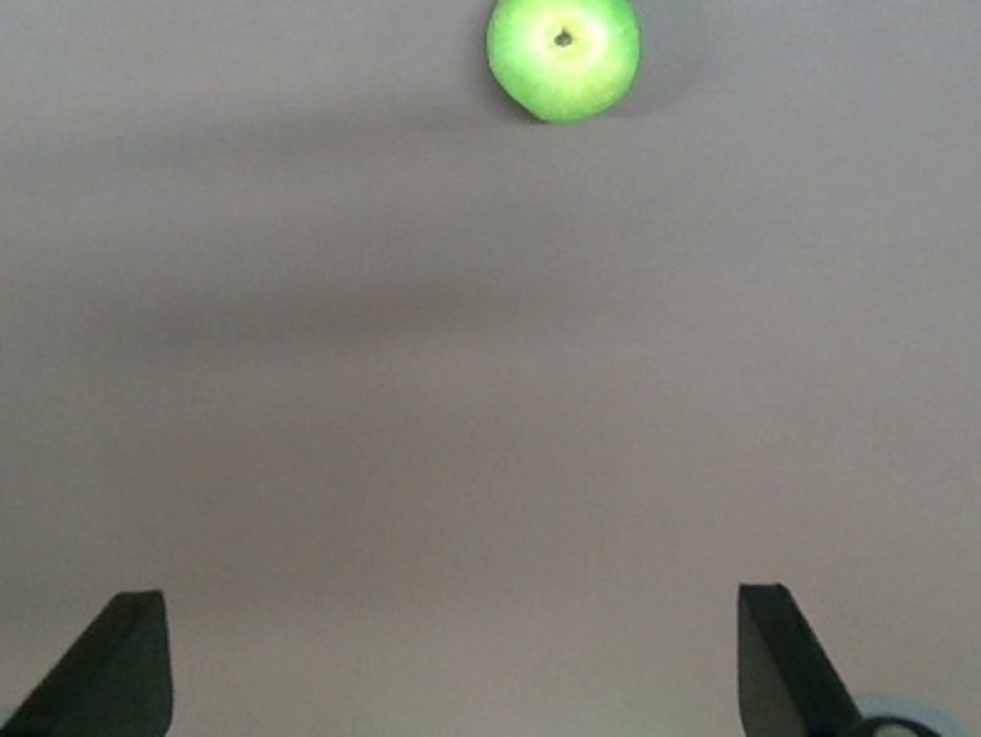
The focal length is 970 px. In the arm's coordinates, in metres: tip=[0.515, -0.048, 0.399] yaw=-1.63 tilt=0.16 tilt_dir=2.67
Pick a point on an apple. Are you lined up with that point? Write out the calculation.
Apple: at (565, 43)
Spot straight below the gripper: (537, 172)
Offset right in the image ≈ 0.017 m
Offset up in the image ≈ 0.074 m
Image right, in the arm's axes = (cos(yaw), sin(yaw)) = (cos(-1.63), sin(-1.63)) = (-0.059, -0.998)
Image up, in the arm's axes = (-sin(yaw), cos(yaw)) = (0.998, -0.059)
Move = offset right × image right + offset up × image up = 0.017 × (-0.059, -0.998) + 0.074 × (0.998, -0.059) = (0.073, -0.021) m
New position = tip + move = (0.515, -0.048) + (0.073, -0.021) = (0.588, -0.069) m
Distance to move = √(0.073² + (-0.021)²) = 0.076 m
Lined up (within 0.02 m)? 0.076 ≥ 0.02, so no
